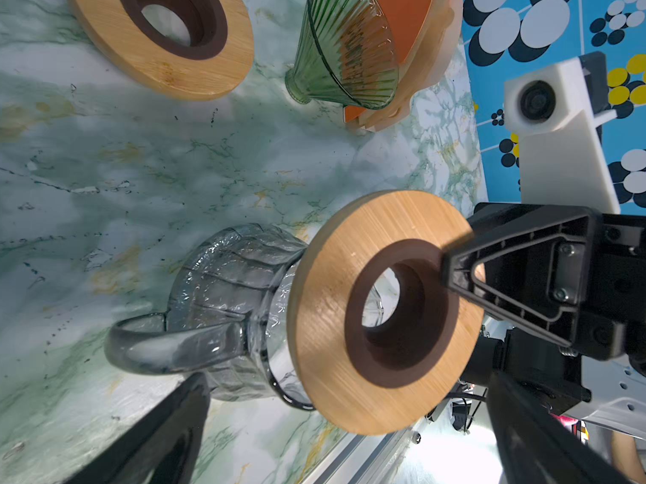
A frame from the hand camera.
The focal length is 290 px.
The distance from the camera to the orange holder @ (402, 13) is 243 mm.
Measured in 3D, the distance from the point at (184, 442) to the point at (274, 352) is 42 mm.
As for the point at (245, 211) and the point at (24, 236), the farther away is the point at (245, 211).
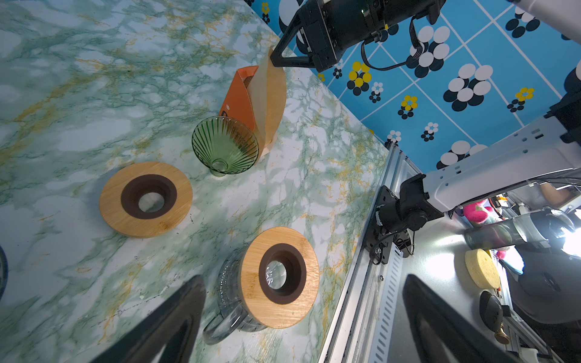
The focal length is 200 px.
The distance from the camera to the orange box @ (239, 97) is 346 mm.
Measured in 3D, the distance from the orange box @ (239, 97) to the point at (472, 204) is 830 mm.
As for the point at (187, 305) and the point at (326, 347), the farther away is the point at (326, 347).
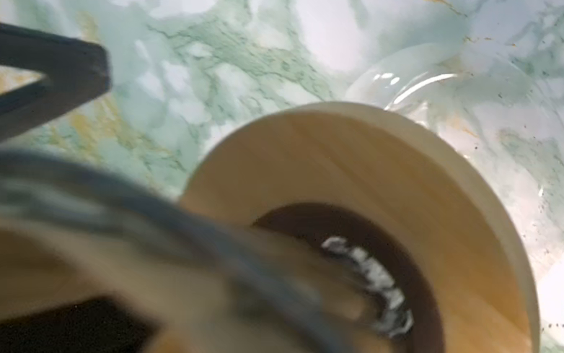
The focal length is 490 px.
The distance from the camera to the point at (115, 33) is 333 mm.
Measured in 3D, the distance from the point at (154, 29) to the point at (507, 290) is 265 mm.
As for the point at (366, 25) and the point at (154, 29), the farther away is the point at (154, 29).
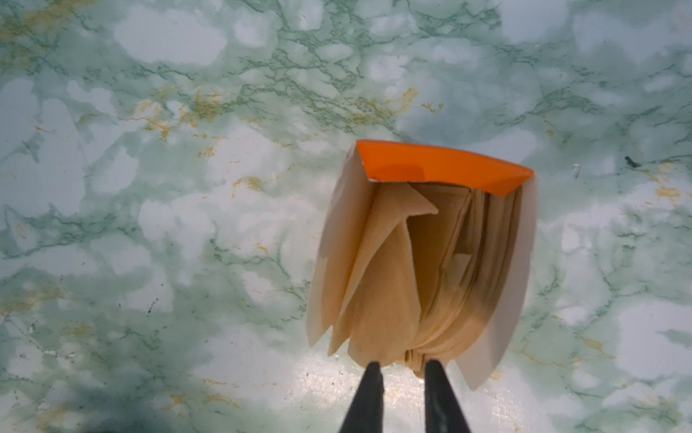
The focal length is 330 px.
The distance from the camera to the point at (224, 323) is 248 mm.
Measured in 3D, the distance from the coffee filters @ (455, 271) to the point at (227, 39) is 213 mm.
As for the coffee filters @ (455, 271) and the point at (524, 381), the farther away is the point at (524, 381).
